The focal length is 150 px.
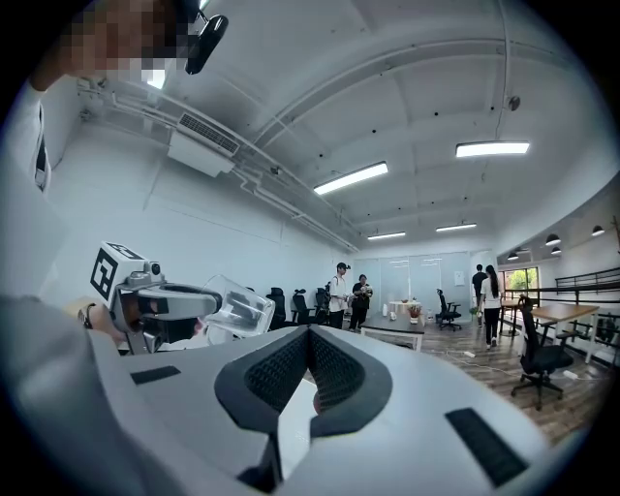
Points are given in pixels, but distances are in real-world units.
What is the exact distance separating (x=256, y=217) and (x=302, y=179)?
136.3 centimetres

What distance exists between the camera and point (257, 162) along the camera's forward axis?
2277mm

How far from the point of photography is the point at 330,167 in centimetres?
272.7

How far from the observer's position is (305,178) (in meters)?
3.109

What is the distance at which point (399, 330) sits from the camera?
1481 mm

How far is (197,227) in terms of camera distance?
194.6cm

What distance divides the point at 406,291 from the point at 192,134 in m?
6.326

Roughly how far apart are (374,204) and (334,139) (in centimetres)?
246.8

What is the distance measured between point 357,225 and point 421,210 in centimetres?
213.6

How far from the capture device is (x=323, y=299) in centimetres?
385.1

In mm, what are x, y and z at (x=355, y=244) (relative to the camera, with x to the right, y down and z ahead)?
(1842, -259, 5828)

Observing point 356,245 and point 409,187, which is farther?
point 356,245

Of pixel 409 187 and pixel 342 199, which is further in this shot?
pixel 342 199

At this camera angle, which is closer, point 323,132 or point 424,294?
point 323,132

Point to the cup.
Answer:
(238, 307)

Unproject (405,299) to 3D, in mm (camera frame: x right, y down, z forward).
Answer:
(3058, 1566, 4087)

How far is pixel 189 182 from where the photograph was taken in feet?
6.028

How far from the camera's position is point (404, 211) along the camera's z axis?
4.048 meters
